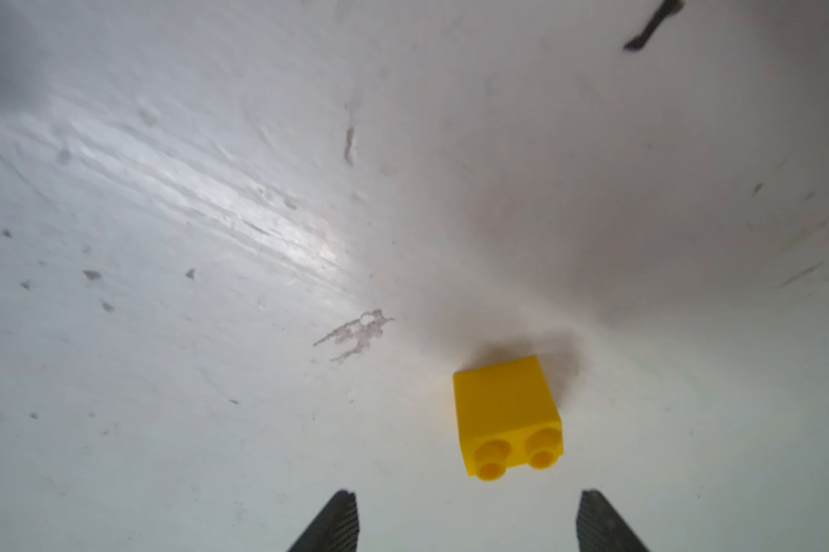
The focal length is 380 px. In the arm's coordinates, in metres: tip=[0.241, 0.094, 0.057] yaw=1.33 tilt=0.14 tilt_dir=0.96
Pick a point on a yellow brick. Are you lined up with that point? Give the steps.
Yellow brick: pixel (506, 409)
Spot straight below the gripper: (455, 417)
Gap right in the image ≈ 0.016 m
Gap up in the image ≈ 0.002 m
Image right, in the arm's axes = (cos(yaw), sin(yaw)) = (cos(1.33), sin(1.33)) = (0.238, 0.971)
Image up, in the arm's axes = (-sin(yaw), cos(yaw)) = (-0.971, 0.238)
Move = gap right · image right + gap up · image up = 0.016 · (0.238, 0.971) + 0.002 · (-0.971, 0.238) = (0.002, 0.016) m
Target = tip + move = (0.241, 0.094) + (0.002, 0.016) = (0.243, 0.110) m
Length of the move = √(0.002² + 0.016²) = 0.016 m
Lined up (within 0.02 m)? 0.016 < 0.02, so yes
